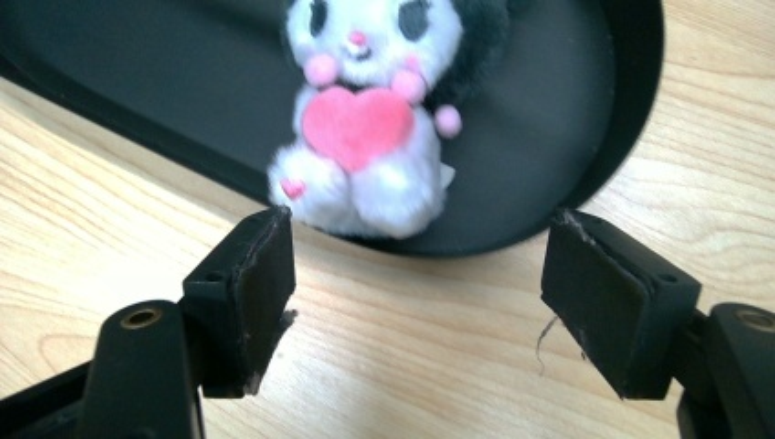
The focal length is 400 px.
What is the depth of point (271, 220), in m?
0.090
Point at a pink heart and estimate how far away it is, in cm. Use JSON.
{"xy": [357, 125], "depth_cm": 11.8}
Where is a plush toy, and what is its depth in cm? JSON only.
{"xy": [393, 57], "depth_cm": 12.1}
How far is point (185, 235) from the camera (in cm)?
16.3
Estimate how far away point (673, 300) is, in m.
0.065
